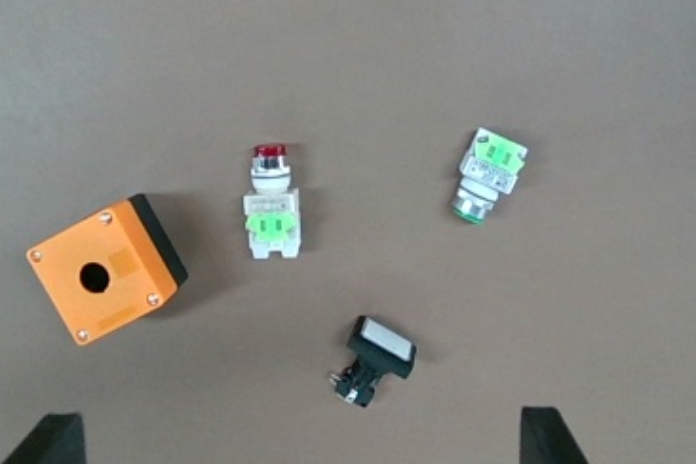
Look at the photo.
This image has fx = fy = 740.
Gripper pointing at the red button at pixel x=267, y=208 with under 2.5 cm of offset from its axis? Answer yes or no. no
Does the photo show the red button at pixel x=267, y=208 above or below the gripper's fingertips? In the photo, the red button at pixel x=267, y=208 is above the gripper's fingertips.
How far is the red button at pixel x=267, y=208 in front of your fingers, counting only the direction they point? The red button at pixel x=267, y=208 is 36.5 cm ahead.
